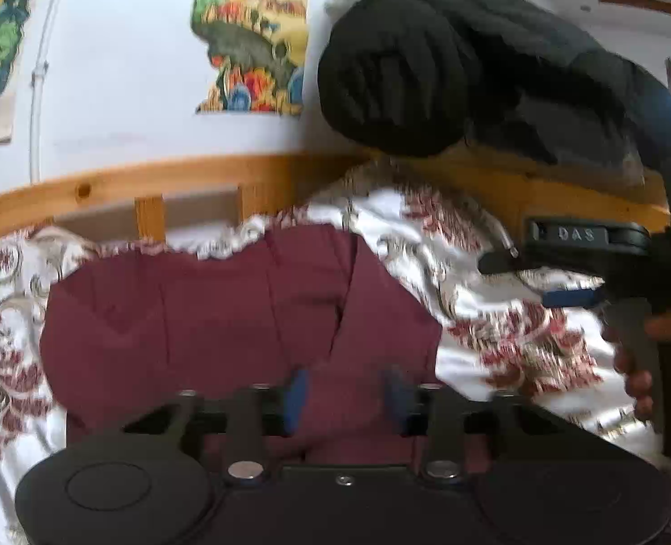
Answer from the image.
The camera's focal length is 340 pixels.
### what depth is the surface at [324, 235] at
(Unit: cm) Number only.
48.4

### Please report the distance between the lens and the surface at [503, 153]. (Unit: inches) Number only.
21.2

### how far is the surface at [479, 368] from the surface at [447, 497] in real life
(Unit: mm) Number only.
295

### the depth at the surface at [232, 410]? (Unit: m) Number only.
0.083

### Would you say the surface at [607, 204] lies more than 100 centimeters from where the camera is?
no

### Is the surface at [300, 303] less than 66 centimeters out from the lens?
yes

